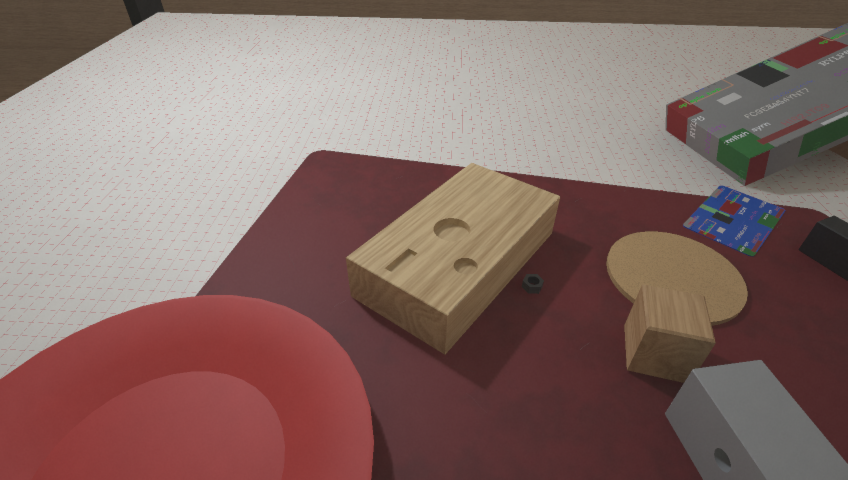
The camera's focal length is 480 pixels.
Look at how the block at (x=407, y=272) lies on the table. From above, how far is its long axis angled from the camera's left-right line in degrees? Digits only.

53

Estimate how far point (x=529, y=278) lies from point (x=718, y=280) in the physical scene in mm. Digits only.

134

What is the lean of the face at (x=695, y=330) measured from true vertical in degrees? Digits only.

89

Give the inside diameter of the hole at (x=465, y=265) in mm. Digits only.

15

